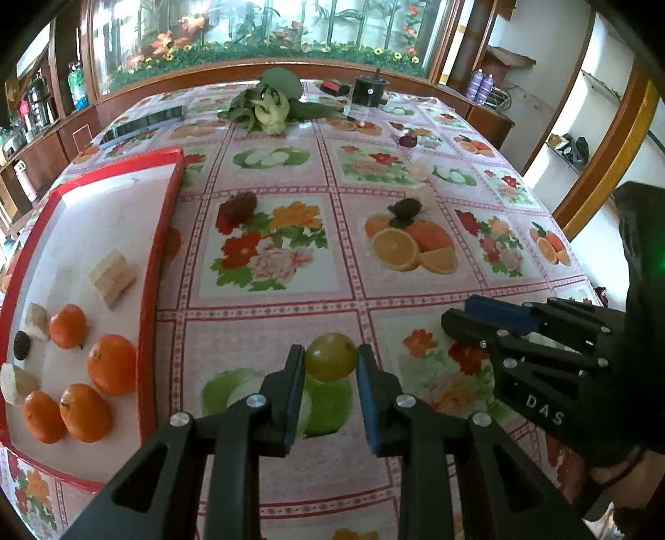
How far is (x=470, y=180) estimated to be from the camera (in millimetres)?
304

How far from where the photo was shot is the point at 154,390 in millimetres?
118

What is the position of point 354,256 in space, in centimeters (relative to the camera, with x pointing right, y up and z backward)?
(1.9, 2.3, -19.5)

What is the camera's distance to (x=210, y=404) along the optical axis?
0.123 m

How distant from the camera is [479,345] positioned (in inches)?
5.01

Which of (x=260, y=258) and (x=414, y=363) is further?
(x=260, y=258)

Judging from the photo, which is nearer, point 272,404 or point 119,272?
point 272,404

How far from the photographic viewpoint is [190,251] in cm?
17.6

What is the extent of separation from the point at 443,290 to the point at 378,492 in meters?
0.154

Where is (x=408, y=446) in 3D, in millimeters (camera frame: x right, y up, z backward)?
(23, -46, -61)

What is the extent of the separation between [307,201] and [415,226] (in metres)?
0.103

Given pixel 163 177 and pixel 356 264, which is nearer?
pixel 356 264

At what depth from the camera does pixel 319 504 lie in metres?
0.100

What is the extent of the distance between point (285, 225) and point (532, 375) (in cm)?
19.5

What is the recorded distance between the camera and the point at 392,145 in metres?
0.319

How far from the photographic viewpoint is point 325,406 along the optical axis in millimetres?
134

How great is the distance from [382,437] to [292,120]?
0.395m
